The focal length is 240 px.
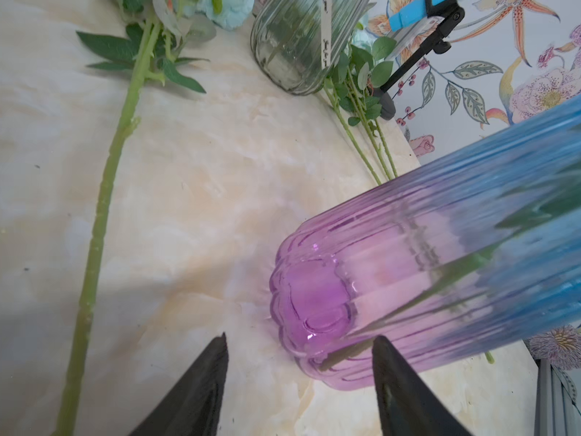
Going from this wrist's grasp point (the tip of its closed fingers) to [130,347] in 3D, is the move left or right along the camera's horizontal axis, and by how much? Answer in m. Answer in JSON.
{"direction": "left", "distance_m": 0.077}

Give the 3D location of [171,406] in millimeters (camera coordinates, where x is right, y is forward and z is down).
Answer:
(-30, 65, 45)

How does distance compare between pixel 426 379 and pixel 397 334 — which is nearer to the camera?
pixel 397 334

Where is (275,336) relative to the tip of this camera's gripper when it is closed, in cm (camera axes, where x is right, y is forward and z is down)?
(-1.4, 6.3, 2.3)

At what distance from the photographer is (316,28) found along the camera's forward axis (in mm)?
247

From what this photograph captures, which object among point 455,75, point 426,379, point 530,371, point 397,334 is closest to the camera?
point 397,334

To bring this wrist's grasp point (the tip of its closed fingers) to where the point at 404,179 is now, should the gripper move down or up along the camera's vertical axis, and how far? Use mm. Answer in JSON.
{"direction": "up", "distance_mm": 66}

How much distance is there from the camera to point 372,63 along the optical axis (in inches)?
15.97

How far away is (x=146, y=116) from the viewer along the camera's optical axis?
171 millimetres

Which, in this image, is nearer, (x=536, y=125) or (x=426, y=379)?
(x=536, y=125)

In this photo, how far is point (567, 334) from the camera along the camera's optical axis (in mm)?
440

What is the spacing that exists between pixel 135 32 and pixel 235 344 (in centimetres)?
22.6

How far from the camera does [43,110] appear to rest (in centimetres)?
13.6

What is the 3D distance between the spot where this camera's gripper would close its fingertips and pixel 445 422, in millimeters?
51

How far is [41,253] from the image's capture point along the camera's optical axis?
0.368ft

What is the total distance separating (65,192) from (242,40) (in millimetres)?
255

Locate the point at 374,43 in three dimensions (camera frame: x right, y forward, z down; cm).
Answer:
(15.0, 42.2, -29.1)

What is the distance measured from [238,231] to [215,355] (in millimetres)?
98

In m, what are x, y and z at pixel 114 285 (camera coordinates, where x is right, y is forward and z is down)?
(-0.084, 0.122, 0.030)

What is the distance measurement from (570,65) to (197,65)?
62.0cm

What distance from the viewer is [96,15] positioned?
18.3 cm

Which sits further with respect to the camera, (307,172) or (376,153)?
(376,153)

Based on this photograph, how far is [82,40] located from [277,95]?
0.174 metres

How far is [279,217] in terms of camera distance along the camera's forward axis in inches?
8.04

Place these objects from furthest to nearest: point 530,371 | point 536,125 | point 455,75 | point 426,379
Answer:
point 455,75, point 530,371, point 426,379, point 536,125

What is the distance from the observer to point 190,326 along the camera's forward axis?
0.437 feet

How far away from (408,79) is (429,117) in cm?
11.1
